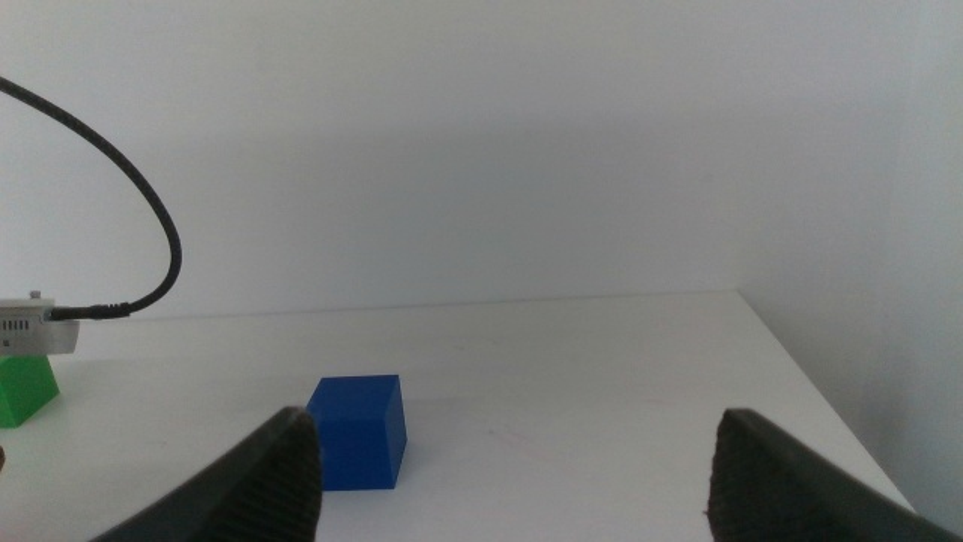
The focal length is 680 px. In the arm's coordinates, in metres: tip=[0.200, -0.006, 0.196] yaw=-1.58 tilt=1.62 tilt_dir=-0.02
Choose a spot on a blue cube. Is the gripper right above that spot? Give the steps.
Blue cube: at (358, 431)
Going straight down, the gripper lands: below the picture
Error right in the picture ≈ -0.087 m
Error up in the picture ≈ 0.244 m
Picture right, in the arm's axes = (cos(yaw), sin(yaw)) = (cos(-1.58), sin(-1.58)) = (-0.009, -1.000)
Picture up, in the arm's axes = (-sin(yaw), cos(yaw)) = (1.000, -0.009)
Move = error right × picture right + error up × picture up = -0.087 × (-0.009, -1.000) + 0.244 × (1.000, -0.009) = (0.245, 0.085) m
New position = tip + move = (0.200, -0.006) + (0.245, 0.085) = (0.445, 0.079) m
Distance to move = √(0.245² + 0.085²) = 0.259 m
Lined up (within 0.02 m)? 0.259 ≥ 0.02, so no
